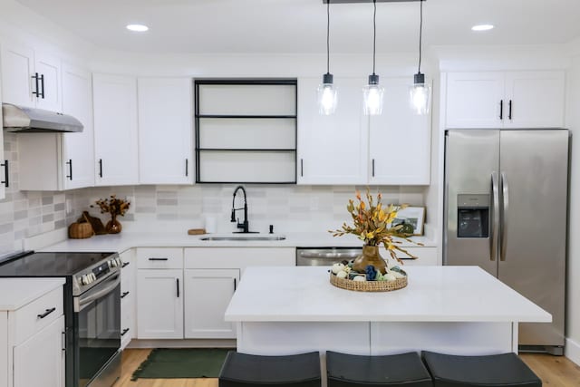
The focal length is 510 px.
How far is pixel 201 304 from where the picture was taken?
4051mm

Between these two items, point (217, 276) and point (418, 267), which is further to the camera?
point (217, 276)

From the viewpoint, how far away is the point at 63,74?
11.5 ft

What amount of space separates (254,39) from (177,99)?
0.95 meters

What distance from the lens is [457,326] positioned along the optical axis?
236 centimetres

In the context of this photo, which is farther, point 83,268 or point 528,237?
point 528,237

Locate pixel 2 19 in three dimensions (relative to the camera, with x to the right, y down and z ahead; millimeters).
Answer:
(-1583, -957, 2779)

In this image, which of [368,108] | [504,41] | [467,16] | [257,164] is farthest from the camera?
[257,164]

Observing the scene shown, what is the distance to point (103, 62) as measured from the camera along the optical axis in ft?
13.3

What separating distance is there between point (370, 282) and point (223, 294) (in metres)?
1.83

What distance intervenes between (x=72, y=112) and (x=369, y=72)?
7.65ft

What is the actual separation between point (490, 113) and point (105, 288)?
3.10 metres

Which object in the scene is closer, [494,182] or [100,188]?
[494,182]

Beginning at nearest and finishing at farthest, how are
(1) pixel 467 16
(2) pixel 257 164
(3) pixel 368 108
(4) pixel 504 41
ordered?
(3) pixel 368 108 < (1) pixel 467 16 < (4) pixel 504 41 < (2) pixel 257 164

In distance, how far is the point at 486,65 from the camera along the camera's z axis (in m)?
3.96

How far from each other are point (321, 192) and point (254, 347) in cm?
247

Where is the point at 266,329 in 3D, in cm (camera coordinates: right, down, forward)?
(-11, 63, 233)

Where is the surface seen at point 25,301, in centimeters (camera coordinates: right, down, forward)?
(-123, 50, 235)

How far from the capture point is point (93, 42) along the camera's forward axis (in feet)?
12.5

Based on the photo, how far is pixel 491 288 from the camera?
2.60 m

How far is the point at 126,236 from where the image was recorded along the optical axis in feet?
14.4

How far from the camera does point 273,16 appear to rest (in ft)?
10.2

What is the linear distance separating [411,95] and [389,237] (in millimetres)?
723
